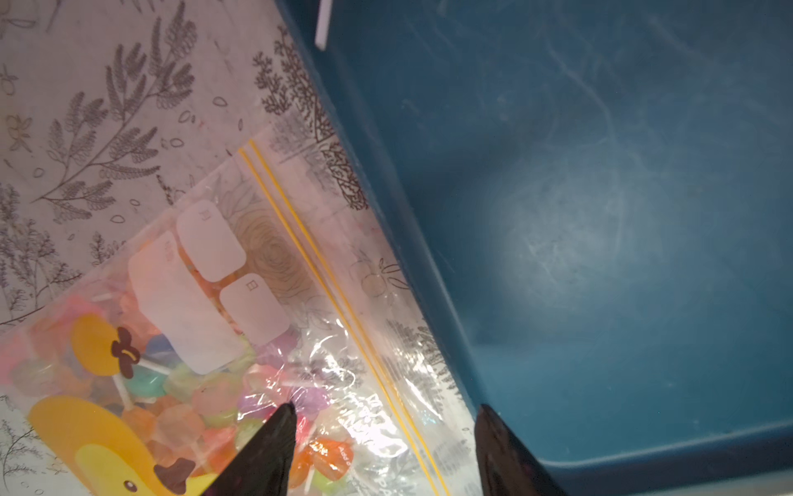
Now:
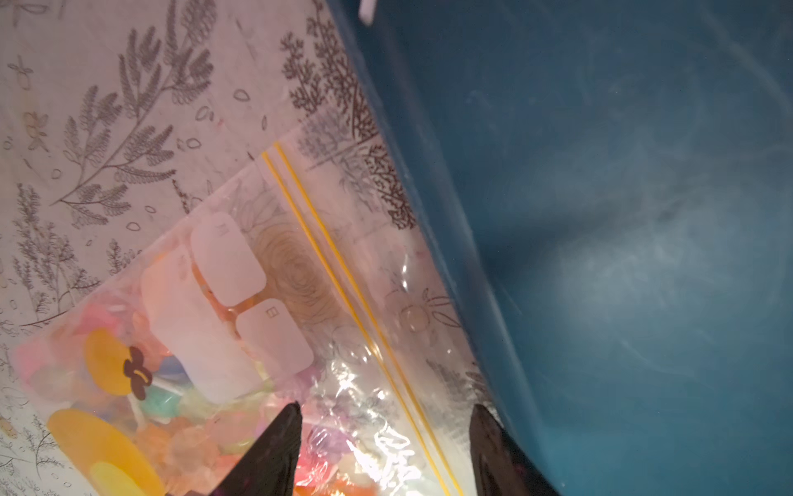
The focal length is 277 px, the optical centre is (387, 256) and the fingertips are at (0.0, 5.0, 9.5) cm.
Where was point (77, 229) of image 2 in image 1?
[59, 224]
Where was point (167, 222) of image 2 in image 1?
[152, 214]
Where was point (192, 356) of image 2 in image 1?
[179, 332]
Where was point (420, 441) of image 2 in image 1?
[384, 392]
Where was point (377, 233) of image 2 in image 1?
[338, 214]
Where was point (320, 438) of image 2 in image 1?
[299, 395]
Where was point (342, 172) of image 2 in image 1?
[307, 165]
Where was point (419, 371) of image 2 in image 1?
[380, 330]
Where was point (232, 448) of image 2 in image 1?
[217, 420]
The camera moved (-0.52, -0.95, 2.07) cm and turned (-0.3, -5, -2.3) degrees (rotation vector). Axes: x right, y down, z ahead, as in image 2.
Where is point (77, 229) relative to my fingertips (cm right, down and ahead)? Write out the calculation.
Same point in image 1: (59, 224)
Lens distortion: small
Without the rotation = (59, 224) rotated by (0.3, 5, 2.3) degrees = (113, 214)
Disparity in x = 113 - 77 = 36 px
Pixels from centre = 113 - 387 = -274 px
Depth = (focal length · move right - pixels from centre · move ahead) / disparity = (277 · (-0.52) - (-274) · 2.07) / 36 = (-144.04 - (-567.18)) / 36 = 423.14 / 36 = 11.8 cm
Right of the camera = (x - centre x) · depth / focal length = (77 - 387) · 11.8 / 277 = -13.2 cm
Down from the camera = (y - centre y) · depth / focal length = (229 - 256) · 11.8 / 277 = -1.2 cm
From the fingertips = (right, down, depth) - fingertips = (-13.2, -1.2, 11.8) - (0.0, 5.0, 9.5) = (-13.2, -6.2, 2.3) cm
Between the fingers? no
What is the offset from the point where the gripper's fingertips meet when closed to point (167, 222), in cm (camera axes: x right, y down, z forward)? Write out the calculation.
Same point in image 1: (152, 214)
Lens distortion: small
Without the rotation = (152, 214) rotated by (0.3, 5, 2.3) degrees = (192, 207)
Disparity in x = 192 - 167 = 25 px
Pixels from centre = 192 - 387 = -195 px
Depth = (focal length · move right - pixels from centre · move ahead) / disparity = (277 · (-0.52) - (-195) · 2.07) / 25 = (-144.04 - (-403.65)) / 25 = 259.61 / 25 = 10.4 cm
Right of the camera = (x - centre x) · depth / focal length = (167 - 387) · 10.4 / 277 = -8.3 cm
Down from the camera = (y - centre y) · depth / focal length = (222 - 256) · 10.4 / 277 = -1.3 cm
From the fingertips = (right, down, depth) - fingertips = (-8.3, -1.3, 10.4) - (0.0, 5.0, 9.5) = (-8.3, -6.3, 0.9) cm
Between the fingers? no
